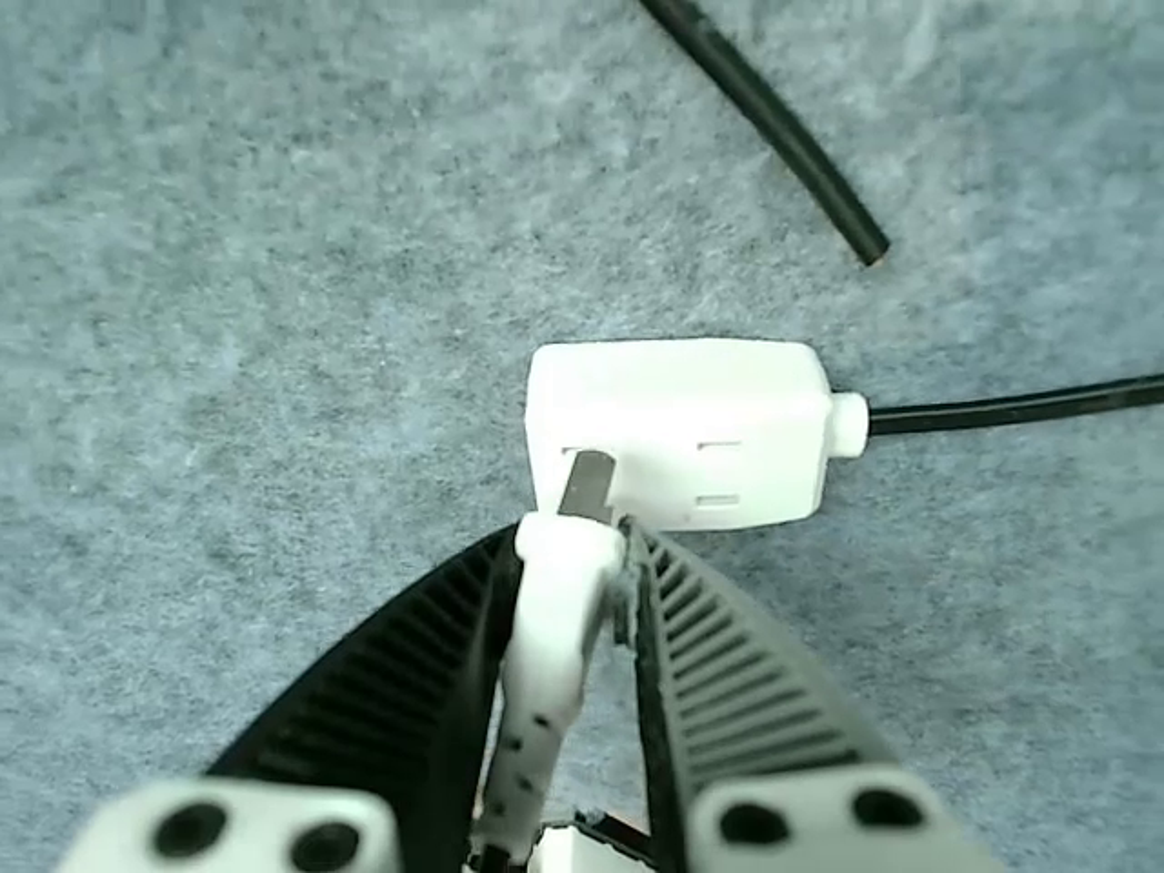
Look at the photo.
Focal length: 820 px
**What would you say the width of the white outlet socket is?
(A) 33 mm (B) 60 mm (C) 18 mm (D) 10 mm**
(A)

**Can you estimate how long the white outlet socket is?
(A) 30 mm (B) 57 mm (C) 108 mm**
(B)

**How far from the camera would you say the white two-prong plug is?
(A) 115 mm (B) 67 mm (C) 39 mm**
(A)

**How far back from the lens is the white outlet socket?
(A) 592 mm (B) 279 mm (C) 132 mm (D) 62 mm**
(C)

